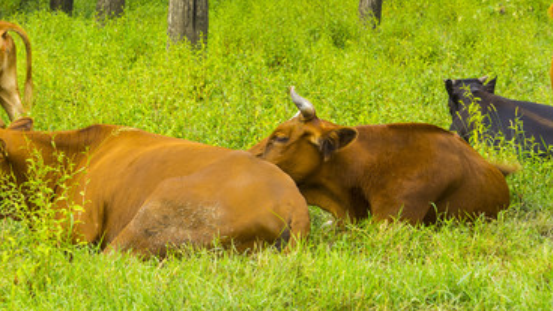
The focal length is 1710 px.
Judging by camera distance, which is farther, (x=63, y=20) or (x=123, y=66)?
(x=63, y=20)

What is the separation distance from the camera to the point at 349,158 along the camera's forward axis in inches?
466

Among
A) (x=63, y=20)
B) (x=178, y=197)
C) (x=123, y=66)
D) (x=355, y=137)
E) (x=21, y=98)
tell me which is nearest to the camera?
(x=178, y=197)

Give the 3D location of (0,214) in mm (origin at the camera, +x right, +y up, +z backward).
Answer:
(-1750, -372, -10873)

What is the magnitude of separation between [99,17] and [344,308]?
72.5 ft

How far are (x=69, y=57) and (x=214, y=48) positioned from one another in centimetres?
176

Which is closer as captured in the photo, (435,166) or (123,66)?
(435,166)

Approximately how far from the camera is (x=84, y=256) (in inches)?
369

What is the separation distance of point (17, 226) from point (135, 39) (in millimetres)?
12282

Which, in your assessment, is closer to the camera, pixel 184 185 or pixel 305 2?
pixel 184 185

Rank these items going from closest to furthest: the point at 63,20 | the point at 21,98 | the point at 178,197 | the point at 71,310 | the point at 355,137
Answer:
the point at 71,310 < the point at 178,197 < the point at 355,137 < the point at 21,98 < the point at 63,20

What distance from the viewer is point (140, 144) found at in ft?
36.5

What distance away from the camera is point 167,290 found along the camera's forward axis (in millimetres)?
8418

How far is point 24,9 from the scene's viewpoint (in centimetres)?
3430

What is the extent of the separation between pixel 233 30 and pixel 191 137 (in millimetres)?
10320

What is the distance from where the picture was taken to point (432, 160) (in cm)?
1182

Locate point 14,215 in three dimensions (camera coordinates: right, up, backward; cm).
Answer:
(-167, -38, -1094)

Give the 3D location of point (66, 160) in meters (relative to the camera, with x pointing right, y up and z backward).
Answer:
(-1.36, -0.03, -11.14)

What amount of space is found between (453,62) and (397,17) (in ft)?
19.5

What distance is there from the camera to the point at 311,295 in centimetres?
862

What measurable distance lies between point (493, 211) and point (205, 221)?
3.04m

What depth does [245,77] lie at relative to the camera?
18.3m

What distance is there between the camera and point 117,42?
23289mm
